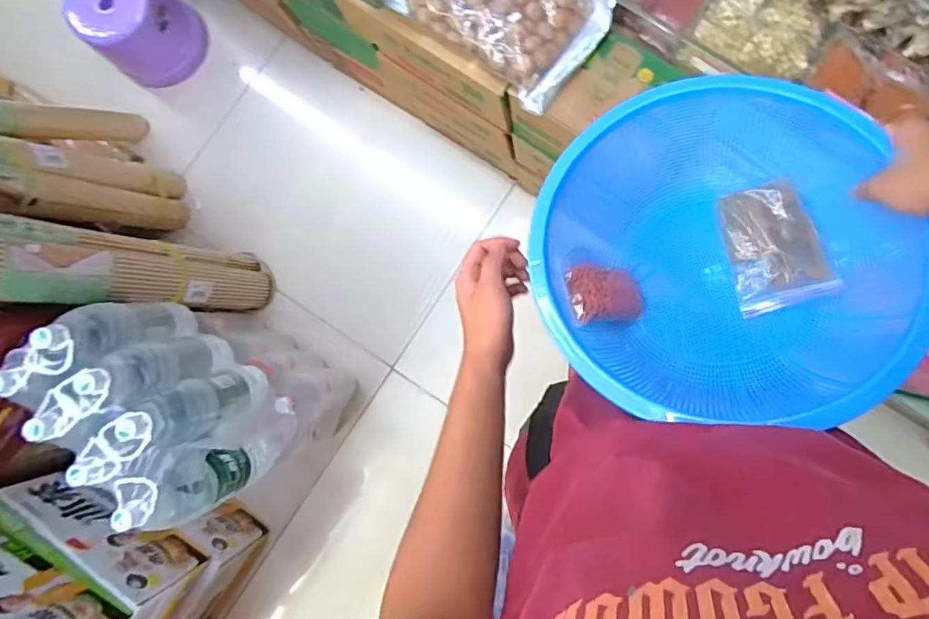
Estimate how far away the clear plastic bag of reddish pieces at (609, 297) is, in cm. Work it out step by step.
Edges: (567, 293), (641, 294)
Real size ~ 7.7 cm
Size in pixels = sqrt((641 - 567)**2 + (294 - 293)**2) = 74 px
Focal length ~ 560 px
Depth = focal length * real size / size in pixels = 560 * 7.7 / 74 = 58.3 cm
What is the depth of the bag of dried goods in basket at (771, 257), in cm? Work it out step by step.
Edges: (752, 188), (791, 305)
Real size ~ 13.2 cm
Size in pixels = sqrt((791 - 752)**2 + (305 - 188)**2) = 123 px
Depth = focal length * real size / size in pixels = 560 * 13.2 / 123 = 60.1 cm
